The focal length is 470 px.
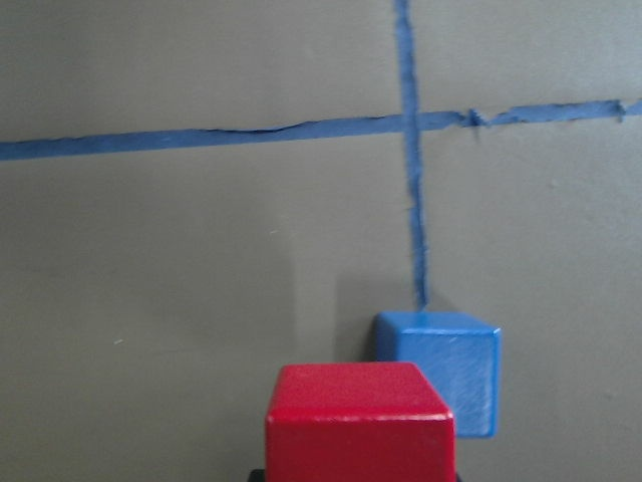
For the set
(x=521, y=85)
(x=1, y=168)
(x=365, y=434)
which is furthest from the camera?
(x=521, y=85)

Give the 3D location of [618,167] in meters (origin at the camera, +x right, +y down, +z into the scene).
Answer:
(0.173, -0.045, 0.271)

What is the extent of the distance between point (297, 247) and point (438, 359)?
0.313 feet

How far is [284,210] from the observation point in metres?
0.26

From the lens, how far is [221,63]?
25.5 cm

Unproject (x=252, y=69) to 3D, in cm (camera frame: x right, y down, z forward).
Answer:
(-3.8, -9.5, 25.6)

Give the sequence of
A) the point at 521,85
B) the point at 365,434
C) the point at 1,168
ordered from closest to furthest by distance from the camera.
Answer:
the point at 365,434, the point at 1,168, the point at 521,85

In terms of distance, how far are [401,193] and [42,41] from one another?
0.690 ft

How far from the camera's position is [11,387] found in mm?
247

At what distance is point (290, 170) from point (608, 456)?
0.812ft

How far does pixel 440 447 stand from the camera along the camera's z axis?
13.5 cm

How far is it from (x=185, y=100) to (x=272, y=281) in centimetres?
10.9

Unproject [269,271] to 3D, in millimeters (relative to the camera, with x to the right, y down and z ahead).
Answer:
(-29, 15, 257)

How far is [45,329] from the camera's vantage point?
0.814 ft

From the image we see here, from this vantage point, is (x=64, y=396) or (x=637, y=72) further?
(x=637, y=72)

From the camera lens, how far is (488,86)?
0.871 feet

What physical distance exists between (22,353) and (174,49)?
0.18 metres

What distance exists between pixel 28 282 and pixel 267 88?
0.17 metres

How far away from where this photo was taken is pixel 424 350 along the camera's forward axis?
0.695 ft

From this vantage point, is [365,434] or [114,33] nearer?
[365,434]

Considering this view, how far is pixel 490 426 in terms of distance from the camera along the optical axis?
0.703 feet

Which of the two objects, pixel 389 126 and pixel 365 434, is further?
pixel 389 126

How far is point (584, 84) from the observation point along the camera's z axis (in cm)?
27.0
